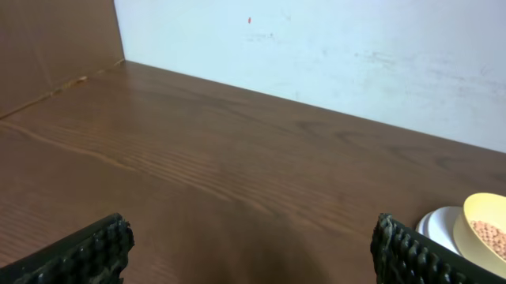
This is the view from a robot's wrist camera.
How big is the sideways gap from the hand to the bowl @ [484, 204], and which way? I need it in m. Answer in JSON. Count right as positive. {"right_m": 0.299}
Suppose you drive the end effector forward by 0.5 m. Would you still come up short of the bowl? Answer in JSON. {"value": false}
